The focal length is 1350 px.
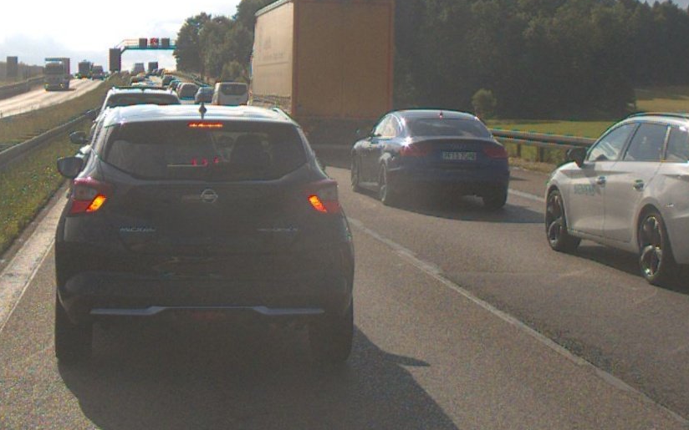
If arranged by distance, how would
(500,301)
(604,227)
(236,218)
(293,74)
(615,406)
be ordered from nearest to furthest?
(615,406)
(236,218)
(500,301)
(604,227)
(293,74)

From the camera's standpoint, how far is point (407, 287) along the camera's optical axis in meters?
11.4

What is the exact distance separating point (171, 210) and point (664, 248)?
582cm

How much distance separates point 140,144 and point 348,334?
159 centimetres

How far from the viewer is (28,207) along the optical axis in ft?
55.8

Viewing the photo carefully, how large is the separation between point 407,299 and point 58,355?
11.2ft

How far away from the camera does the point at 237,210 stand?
7.47 meters

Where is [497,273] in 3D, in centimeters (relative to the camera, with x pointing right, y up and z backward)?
(134, -49, -1224)

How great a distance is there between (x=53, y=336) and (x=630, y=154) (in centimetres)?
638

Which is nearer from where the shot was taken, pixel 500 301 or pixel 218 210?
pixel 218 210

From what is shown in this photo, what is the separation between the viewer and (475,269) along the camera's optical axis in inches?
498

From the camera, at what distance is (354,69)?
111 ft

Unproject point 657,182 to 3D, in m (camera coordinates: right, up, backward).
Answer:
(2.72, 0.29, -12.14)

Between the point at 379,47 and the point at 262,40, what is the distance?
325 inches

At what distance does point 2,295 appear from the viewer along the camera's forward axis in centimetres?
1036

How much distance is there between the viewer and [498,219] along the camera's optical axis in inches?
715

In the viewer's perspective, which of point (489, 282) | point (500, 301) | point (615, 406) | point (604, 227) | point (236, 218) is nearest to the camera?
point (615, 406)

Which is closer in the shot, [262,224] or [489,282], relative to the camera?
[262,224]

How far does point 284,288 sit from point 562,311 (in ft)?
10.8

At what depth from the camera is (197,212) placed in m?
7.49

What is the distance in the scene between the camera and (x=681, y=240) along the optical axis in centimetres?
1168

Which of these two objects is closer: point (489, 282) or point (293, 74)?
point (489, 282)

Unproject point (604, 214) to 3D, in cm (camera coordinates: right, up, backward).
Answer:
(249, 2, -1339)
